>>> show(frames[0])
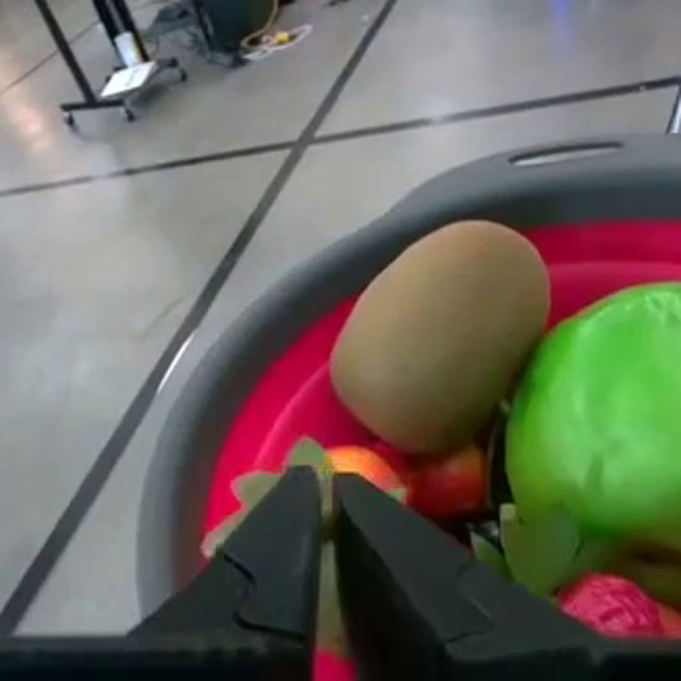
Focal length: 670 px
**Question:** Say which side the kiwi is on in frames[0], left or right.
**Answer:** right

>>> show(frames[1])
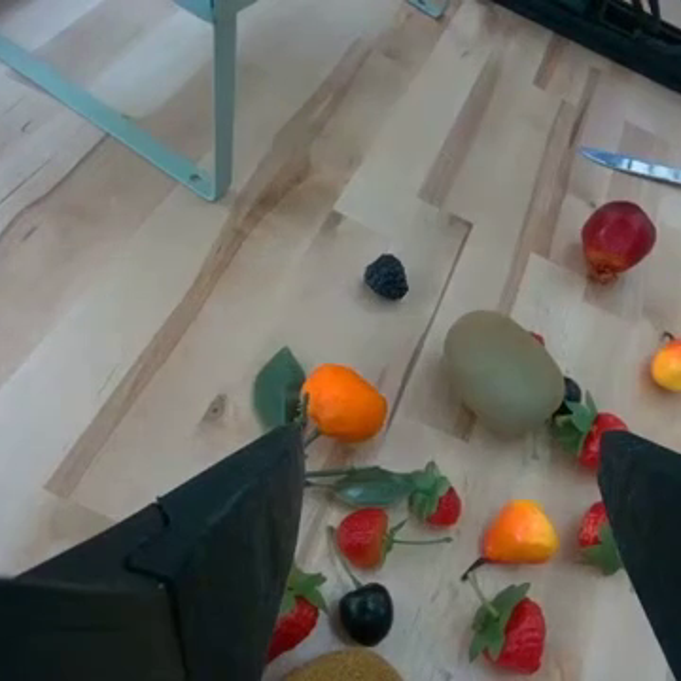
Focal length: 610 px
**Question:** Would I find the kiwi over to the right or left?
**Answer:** right

